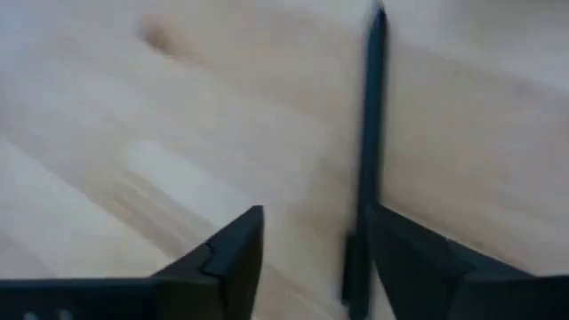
[request] Looking at the image, is the black pen @ (x=372, y=133) situated on the gripper's left or right?
[reply] Right.
[request] How far in front of the end effector tip, along its axis, is the black pen @ (x=372, y=133)?
[reply] 1.0 inches.
[request] image from the wrist: is it up or down to get on the black pen @ (x=372, y=133)
[reply] Up.
